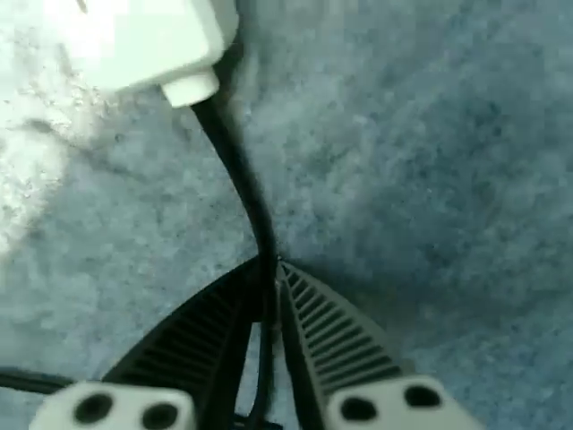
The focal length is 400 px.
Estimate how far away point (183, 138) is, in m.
0.10
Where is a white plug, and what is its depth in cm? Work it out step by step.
Location: (132, 45)
Opposite edges: (70, 53), (222, 53)
Size in pixels = 222 - 70 = 152 px
True size ≈ 3.3 cm
Depth = focal length × true size / size in pixels = 400 × 3.3 / 152 = 8.7 cm
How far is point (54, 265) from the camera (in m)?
0.11
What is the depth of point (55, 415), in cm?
7.0
